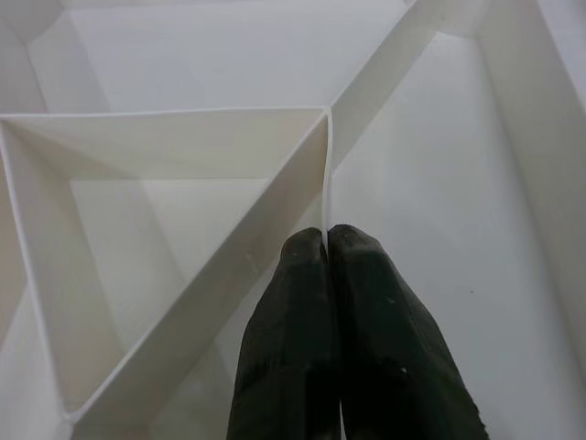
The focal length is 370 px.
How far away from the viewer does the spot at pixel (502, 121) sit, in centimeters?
That's 14.7 cm.

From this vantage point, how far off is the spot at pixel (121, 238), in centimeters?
Approximately 13.2 cm.

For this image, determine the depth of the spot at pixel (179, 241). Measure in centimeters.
About 12.9 cm.

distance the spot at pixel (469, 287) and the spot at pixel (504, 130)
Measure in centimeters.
I get 6.9 cm.

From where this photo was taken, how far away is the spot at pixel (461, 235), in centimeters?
Roughly 12.5 cm from the viewpoint.

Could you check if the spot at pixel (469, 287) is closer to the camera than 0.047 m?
nope

